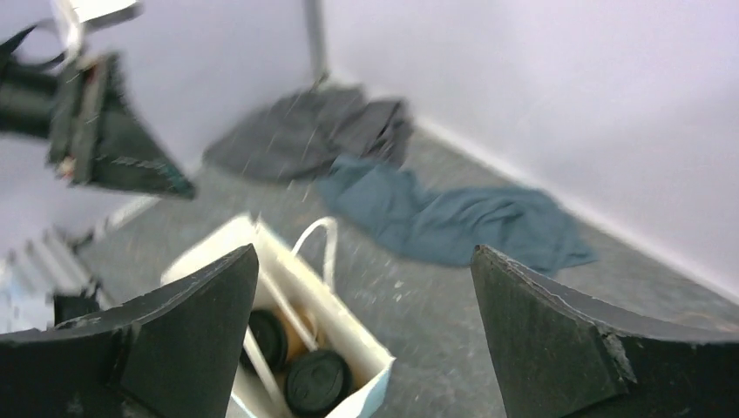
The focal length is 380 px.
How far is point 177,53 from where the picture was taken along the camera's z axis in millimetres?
741

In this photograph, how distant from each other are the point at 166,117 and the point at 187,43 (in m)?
0.159

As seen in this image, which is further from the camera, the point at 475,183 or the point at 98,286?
the point at 475,183

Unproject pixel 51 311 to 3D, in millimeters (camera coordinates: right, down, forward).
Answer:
(-404, 129, 477)

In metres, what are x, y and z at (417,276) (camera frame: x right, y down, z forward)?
(0.090, 0.118, 0.675)

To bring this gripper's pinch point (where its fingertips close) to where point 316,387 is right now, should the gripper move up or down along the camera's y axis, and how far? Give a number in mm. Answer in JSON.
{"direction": "down", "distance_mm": 199}

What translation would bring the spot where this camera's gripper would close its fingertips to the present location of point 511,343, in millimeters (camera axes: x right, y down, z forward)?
(43, 21, -43)

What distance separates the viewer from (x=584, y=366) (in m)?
0.072

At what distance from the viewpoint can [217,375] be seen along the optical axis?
10.8 centimetres

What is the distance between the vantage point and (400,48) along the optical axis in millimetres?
836

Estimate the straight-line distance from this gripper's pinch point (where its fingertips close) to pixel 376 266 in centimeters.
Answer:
54.6

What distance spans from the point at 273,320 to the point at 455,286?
0.325m

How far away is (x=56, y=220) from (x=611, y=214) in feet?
3.570

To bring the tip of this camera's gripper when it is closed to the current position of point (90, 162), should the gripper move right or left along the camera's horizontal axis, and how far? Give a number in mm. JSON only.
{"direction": "left", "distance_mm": 198}

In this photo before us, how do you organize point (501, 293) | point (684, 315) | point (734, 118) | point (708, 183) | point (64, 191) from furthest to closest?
point (64, 191) → point (684, 315) → point (708, 183) → point (734, 118) → point (501, 293)

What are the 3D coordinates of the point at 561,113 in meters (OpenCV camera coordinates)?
(0.350, -0.175, 0.676)

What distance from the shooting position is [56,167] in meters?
0.271

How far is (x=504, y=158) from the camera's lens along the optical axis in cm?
82.1

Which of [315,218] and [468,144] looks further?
[468,144]

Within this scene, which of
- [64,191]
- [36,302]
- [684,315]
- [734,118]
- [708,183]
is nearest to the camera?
[36,302]

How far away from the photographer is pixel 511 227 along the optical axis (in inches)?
27.28

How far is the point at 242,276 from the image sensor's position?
130 mm

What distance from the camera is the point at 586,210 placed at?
752 millimetres

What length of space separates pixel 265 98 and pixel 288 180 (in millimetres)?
303

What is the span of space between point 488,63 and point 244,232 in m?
0.556

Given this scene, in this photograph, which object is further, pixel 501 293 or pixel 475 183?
pixel 475 183

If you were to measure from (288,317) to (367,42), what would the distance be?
67.7cm
